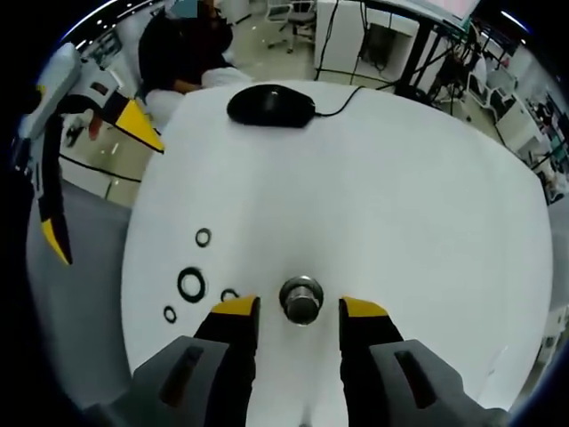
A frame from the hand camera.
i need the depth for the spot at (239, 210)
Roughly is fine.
It's 18 centimetres away.
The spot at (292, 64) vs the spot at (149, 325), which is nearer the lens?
Closer: the spot at (149, 325)
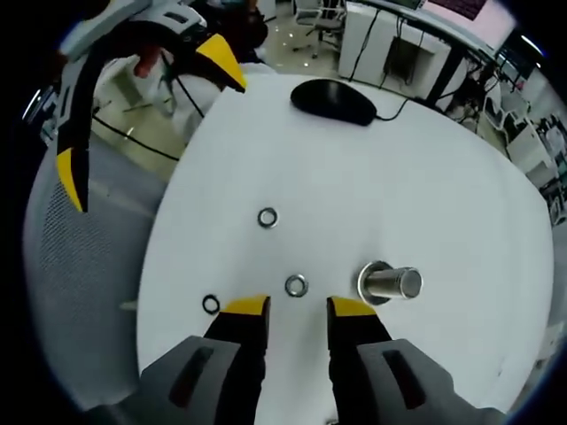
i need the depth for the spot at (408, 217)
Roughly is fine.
It's 17 centimetres away.
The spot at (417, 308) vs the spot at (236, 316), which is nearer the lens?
Closer: the spot at (236, 316)
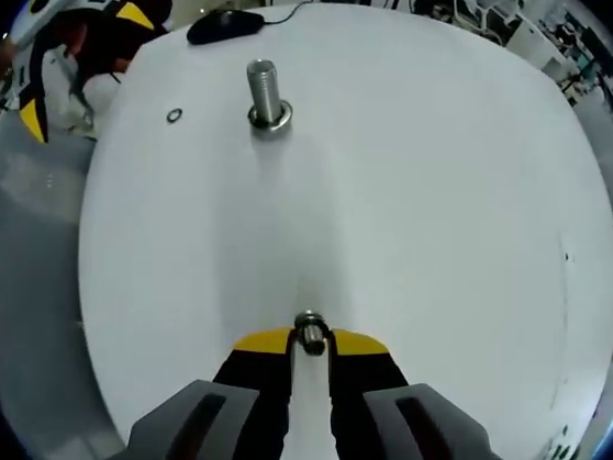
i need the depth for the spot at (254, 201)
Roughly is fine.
It's 17 centimetres away.
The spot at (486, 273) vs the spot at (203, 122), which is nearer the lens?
Closer: the spot at (486, 273)
